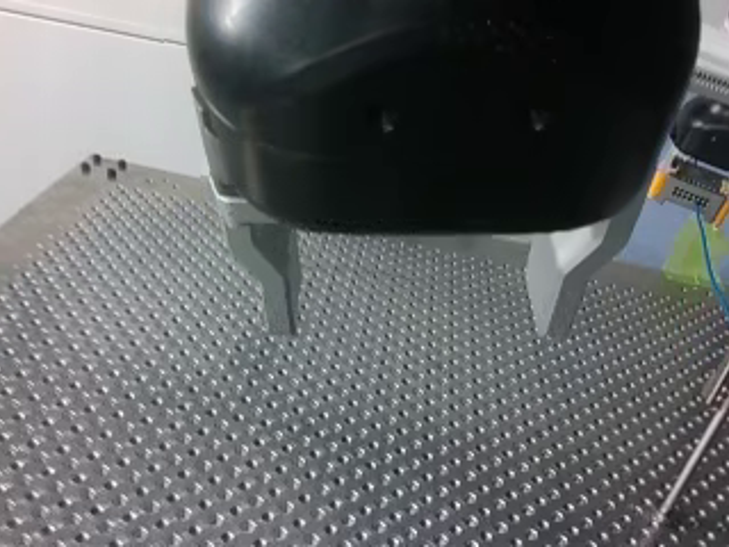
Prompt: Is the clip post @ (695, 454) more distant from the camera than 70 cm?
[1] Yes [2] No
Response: [2]

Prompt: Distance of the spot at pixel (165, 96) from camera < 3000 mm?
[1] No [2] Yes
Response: [2]

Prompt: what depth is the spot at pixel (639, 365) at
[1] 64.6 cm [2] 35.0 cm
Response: [1]

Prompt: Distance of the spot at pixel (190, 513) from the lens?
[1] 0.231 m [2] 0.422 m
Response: [2]

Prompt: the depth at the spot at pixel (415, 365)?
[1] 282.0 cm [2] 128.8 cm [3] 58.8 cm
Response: [3]

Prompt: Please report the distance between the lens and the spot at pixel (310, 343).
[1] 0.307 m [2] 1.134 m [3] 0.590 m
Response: [3]

